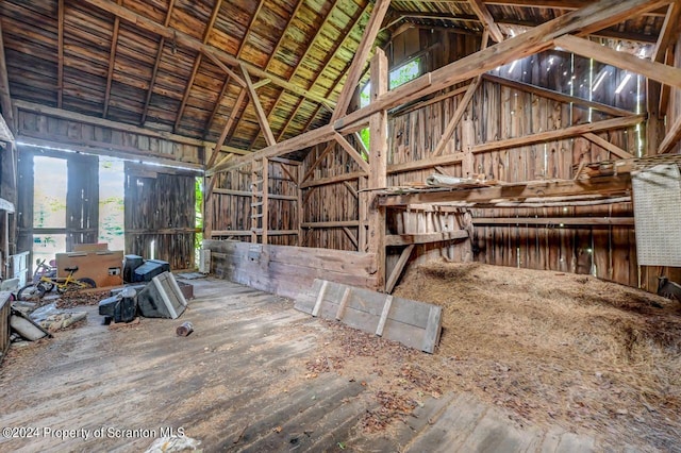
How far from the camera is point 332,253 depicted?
4.43 meters

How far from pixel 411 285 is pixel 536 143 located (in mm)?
4000

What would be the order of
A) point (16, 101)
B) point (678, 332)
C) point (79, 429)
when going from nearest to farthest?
1. point (79, 429)
2. point (678, 332)
3. point (16, 101)

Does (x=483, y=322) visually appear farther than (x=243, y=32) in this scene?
No

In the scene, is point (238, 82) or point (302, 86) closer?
point (238, 82)

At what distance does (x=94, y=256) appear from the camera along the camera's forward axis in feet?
17.8

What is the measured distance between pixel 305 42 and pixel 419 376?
7.54m

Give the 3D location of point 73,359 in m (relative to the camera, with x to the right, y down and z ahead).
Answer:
(-2.66, 1.33, 2.74)

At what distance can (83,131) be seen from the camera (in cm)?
666

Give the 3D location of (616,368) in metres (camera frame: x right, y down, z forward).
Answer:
(2.44, 1.25, 2.42)

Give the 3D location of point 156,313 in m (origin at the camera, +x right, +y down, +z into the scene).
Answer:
(-2.65, 1.25, 3.95)

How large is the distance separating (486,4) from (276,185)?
738 cm

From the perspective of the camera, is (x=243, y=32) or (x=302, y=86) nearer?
(x=243, y=32)

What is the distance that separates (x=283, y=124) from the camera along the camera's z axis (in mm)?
8922

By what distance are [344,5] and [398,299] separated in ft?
21.7

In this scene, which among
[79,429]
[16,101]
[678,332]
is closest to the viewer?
[79,429]

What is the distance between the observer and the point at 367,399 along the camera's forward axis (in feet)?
6.96

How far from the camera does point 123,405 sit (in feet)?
6.70

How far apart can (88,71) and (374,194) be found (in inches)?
275

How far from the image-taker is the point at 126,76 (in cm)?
632

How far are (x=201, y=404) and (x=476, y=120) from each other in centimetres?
698

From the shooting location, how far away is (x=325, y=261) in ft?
14.8

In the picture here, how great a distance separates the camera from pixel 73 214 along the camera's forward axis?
648 cm
